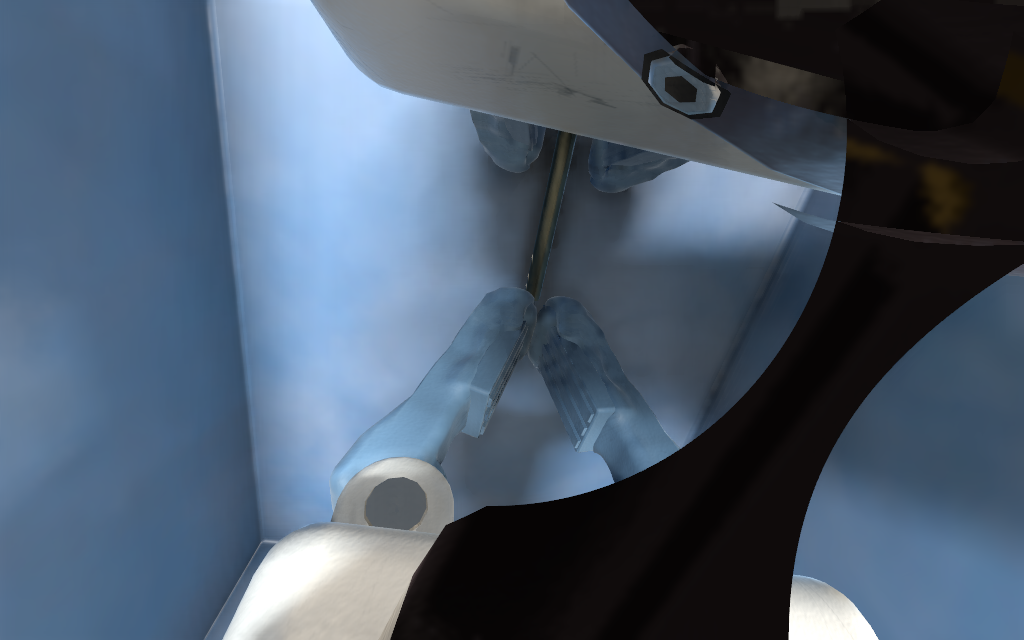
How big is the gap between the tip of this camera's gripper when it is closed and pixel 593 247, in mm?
41

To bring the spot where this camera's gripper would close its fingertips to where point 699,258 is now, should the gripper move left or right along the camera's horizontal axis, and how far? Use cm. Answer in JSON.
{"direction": "right", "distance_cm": 6.3}

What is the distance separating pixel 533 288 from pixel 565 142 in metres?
0.048

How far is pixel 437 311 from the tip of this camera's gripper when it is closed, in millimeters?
45

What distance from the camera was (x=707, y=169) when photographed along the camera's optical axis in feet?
0.438

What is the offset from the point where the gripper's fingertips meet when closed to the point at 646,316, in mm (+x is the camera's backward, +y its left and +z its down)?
(-33, -47, -1)

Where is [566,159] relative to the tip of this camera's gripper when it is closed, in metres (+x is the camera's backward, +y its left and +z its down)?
(-0.002, -0.011, -0.050)

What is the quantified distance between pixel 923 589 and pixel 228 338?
0.210 meters

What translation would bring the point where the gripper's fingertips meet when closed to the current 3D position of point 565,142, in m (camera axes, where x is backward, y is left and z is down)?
(0.000, -0.010, -0.054)

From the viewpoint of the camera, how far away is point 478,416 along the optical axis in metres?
0.089

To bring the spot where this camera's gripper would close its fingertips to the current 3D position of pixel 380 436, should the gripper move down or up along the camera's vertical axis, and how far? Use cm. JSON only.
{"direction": "down", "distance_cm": 2.1}

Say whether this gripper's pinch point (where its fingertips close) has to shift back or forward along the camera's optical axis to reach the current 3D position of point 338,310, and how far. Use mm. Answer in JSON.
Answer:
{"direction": "forward", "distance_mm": 28}

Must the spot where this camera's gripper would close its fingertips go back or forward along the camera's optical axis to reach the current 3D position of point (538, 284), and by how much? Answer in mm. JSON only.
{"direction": "forward", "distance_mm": 19}

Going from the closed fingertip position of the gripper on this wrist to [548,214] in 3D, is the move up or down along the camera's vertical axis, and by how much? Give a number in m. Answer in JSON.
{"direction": "up", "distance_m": 0.035}

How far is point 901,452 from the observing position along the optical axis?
0.097 meters

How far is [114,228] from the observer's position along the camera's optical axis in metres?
0.094

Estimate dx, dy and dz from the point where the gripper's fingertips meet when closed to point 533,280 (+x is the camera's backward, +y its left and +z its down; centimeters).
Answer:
(-1.8, -0.2, -1.4)

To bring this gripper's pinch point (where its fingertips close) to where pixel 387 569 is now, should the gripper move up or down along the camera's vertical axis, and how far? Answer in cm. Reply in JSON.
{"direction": "down", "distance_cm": 2.6}

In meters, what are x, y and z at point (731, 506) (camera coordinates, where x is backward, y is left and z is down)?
(-0.018, -0.010, 0.008)
